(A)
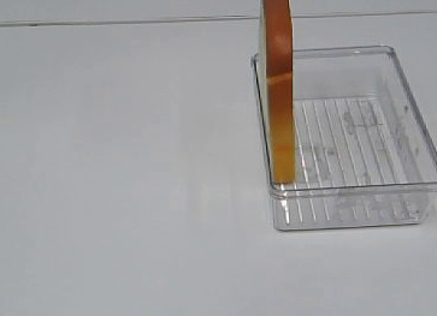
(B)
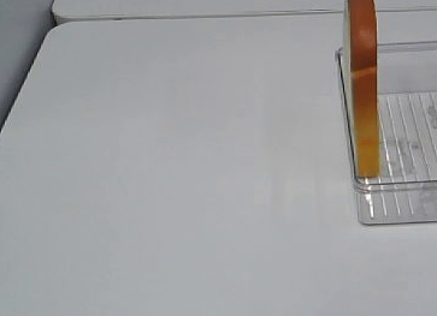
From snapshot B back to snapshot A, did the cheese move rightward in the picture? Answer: no
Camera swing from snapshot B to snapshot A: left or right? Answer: right
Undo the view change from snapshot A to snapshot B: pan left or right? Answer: right
